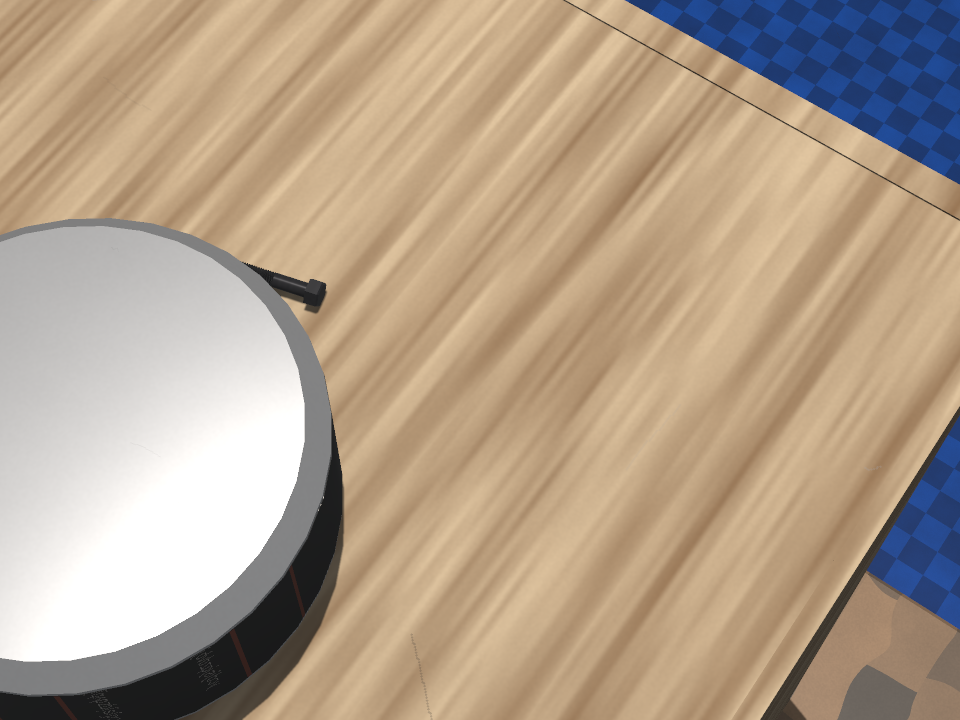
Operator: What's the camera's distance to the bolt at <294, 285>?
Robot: 329 mm
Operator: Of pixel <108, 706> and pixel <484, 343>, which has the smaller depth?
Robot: pixel <108, 706>
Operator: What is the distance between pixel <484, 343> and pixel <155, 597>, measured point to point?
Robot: 88 mm
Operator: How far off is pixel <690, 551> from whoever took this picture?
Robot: 310 mm
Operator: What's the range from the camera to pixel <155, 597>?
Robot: 269 mm
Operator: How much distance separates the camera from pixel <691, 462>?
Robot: 317 mm
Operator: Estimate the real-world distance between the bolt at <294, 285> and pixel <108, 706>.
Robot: 91 mm
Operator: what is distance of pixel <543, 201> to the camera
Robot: 342 mm
